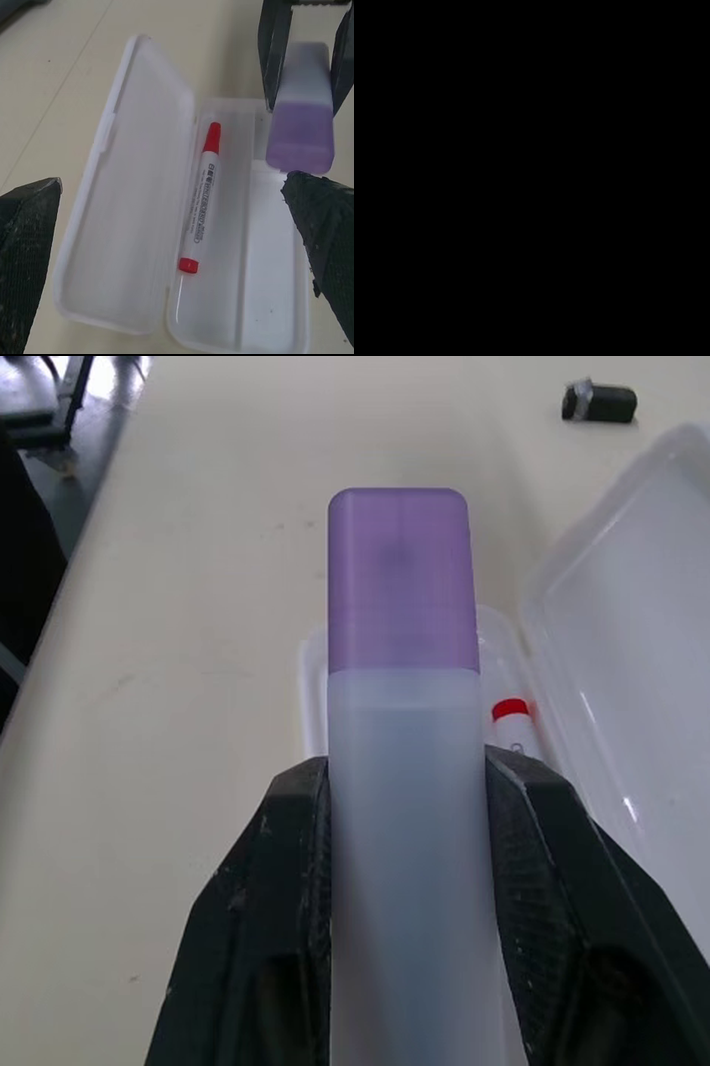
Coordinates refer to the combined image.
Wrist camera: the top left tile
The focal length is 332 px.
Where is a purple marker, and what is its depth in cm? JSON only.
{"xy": [302, 119], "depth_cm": 15.4}
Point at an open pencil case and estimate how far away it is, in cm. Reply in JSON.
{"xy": [130, 232], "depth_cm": 20.7}
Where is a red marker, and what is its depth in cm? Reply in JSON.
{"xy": [199, 198], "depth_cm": 25.0}
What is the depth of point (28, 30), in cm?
43.1
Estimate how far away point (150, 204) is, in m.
0.230
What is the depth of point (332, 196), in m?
0.078
